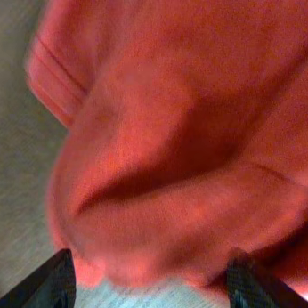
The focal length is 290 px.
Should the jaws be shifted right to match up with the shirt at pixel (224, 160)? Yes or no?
Yes.
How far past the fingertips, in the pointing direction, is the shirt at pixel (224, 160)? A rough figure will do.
6 cm.
